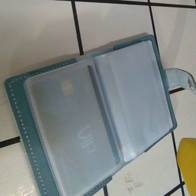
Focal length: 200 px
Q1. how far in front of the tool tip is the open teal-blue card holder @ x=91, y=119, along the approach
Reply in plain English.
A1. Estimated 5.7 cm.

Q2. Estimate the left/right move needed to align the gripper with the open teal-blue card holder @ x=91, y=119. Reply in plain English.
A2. My estimate is 1.1 cm right.

